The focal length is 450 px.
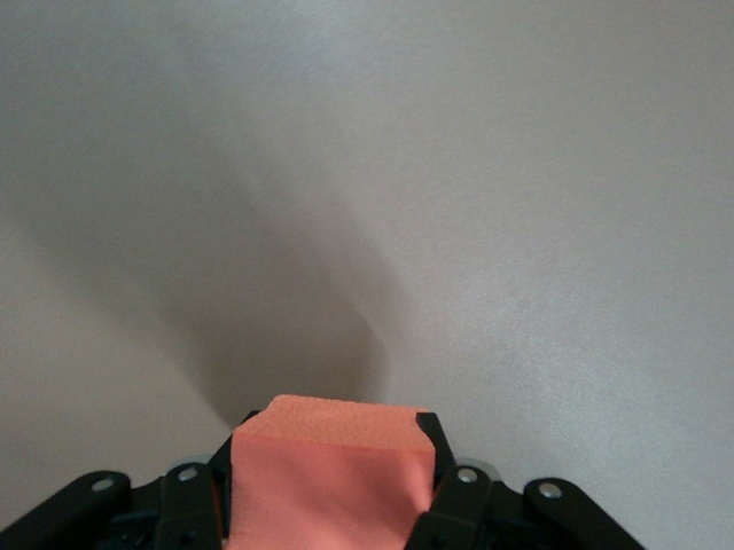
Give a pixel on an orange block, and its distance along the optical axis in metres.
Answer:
(326, 477), 0.119 metres

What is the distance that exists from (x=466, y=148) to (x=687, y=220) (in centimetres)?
10.4

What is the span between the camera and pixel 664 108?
187mm

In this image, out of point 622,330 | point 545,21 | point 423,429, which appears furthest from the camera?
point 622,330

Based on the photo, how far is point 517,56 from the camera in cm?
18.5

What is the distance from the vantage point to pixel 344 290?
0.669ft

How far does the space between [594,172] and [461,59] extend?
0.075 meters

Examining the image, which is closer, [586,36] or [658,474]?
[586,36]

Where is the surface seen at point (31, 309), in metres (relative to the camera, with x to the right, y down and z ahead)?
(-0.160, 0.014, 0.208)

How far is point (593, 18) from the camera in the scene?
0.182m

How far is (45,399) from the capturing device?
8.48 inches

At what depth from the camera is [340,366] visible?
210 mm

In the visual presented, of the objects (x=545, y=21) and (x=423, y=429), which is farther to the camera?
(x=545, y=21)

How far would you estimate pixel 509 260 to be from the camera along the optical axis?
200 mm

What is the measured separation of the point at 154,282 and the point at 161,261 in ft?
0.034

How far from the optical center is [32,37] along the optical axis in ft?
0.613

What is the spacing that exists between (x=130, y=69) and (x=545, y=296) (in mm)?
208

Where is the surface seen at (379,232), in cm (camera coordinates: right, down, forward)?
(0.4, -2.1, 19.9)
